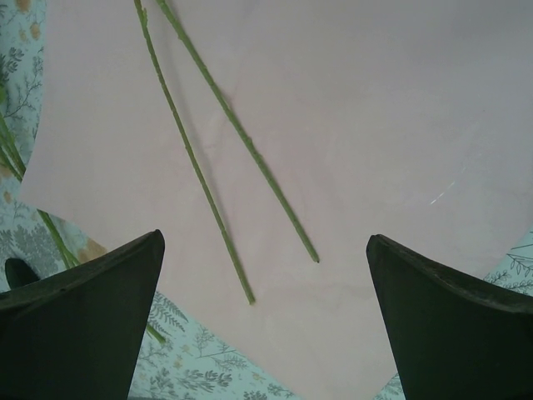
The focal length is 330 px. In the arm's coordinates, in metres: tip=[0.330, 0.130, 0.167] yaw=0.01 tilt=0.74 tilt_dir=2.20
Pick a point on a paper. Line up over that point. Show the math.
Paper: at (386, 108)
Going straight down, the gripper lands at: (349, 176)
Offset right in the picture ≈ 0.025 m
Offset up in the picture ≈ 0.057 m
Picture right, in the arm's axes = (cos(yaw), sin(yaw)) = (cos(0.01), sin(0.01)) = (1.000, 0.010)
Picture up, in the arm's axes = (-sin(yaw), cos(yaw)) = (-0.010, 1.000)
Move = offset right × picture right + offset up × picture up = 0.025 × (1.000, 0.010) + 0.057 × (-0.010, 1.000) = (0.024, 0.057) m
Goal = tip + move = (0.330, 0.130) + (0.024, 0.057) = (0.354, 0.187) m
Length of the move = √(0.024² + 0.057²) = 0.062 m
Lined up to begin with (within 0.02 m)? 0.062 ≥ 0.02, so no
